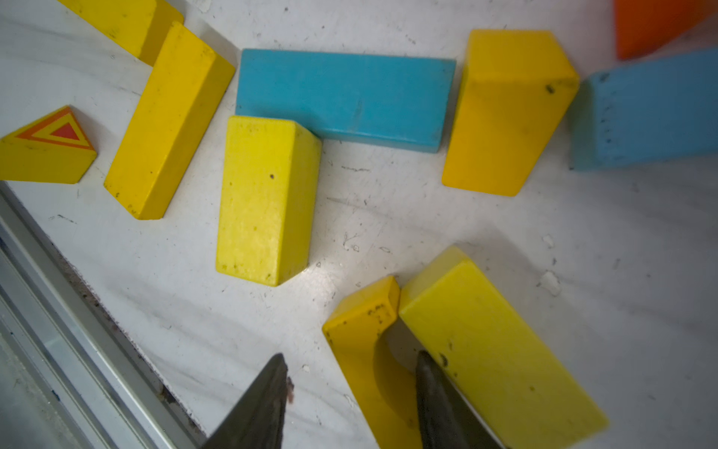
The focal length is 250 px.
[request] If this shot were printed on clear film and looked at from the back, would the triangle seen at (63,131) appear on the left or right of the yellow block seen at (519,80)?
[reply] right
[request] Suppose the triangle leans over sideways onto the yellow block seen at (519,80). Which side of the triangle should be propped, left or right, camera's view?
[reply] right
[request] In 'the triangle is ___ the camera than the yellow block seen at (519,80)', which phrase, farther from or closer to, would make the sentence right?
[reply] farther from
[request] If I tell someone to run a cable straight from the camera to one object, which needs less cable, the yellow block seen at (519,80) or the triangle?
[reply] the yellow block
